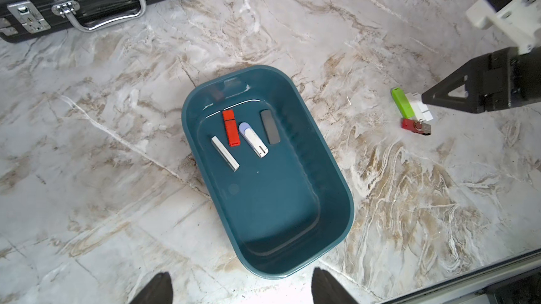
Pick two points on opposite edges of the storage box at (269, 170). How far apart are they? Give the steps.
True size ≈ 24.5 cm
Opposite edges: (227, 74), (311, 262)
Size in the image = √((311 − 227)² + (262 − 74)²) = 206 px
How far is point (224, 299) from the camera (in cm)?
27.9
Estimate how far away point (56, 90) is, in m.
0.303
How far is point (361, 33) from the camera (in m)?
0.421
